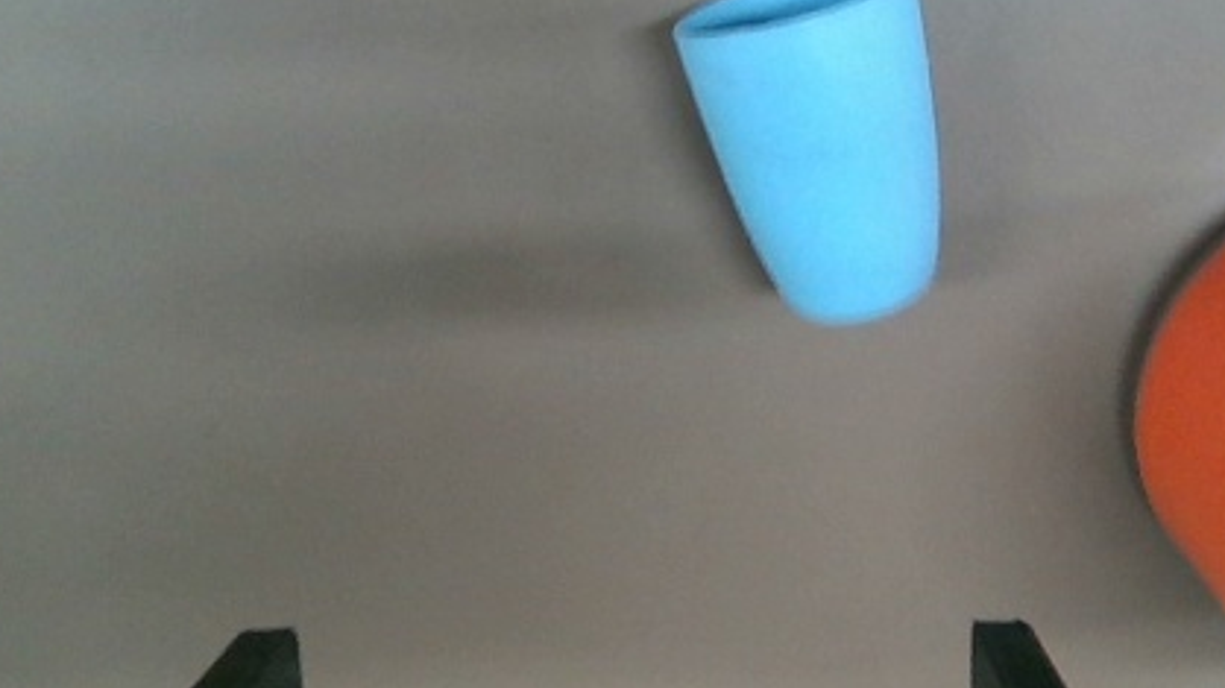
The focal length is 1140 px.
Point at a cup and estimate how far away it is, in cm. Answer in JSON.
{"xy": [824, 139], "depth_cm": 34.2}
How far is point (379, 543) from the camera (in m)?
0.456
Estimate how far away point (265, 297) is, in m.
0.424
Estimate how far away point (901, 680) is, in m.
0.470
